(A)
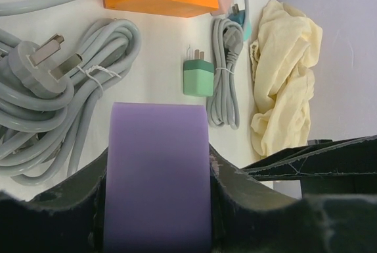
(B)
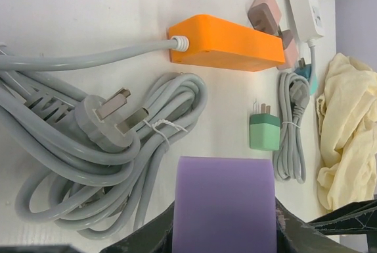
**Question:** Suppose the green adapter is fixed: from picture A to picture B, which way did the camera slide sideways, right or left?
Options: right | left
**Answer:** left

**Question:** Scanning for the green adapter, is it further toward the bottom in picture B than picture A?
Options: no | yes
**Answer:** yes

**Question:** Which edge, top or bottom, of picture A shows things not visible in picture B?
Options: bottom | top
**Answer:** bottom

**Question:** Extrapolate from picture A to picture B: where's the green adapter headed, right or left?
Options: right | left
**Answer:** right

